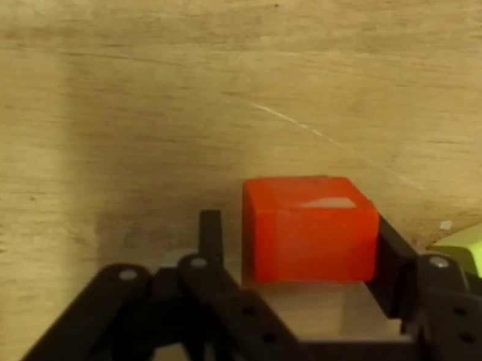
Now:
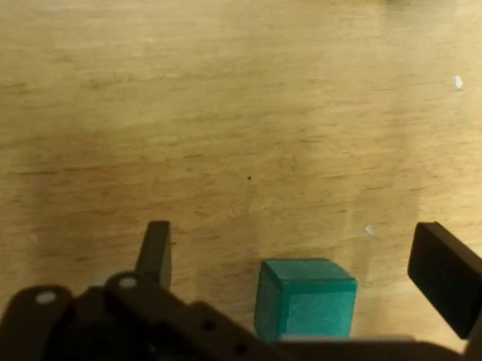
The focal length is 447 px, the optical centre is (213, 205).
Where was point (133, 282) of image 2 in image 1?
on the gripper
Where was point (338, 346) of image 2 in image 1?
on the gripper
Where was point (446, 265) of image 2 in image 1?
on the gripper
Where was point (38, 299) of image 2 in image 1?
on the gripper
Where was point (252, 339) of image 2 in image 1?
on the gripper
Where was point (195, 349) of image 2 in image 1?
on the gripper
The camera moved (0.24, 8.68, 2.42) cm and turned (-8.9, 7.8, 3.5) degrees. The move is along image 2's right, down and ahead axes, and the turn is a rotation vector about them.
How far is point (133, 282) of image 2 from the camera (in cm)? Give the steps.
Same point in image 1: it moves with the camera, so can't triangulate
Depth ≈ 11.4 cm
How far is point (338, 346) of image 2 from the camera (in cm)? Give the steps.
Same point in image 1: it moves with the camera, so can't triangulate
Depth ≈ 9.5 cm
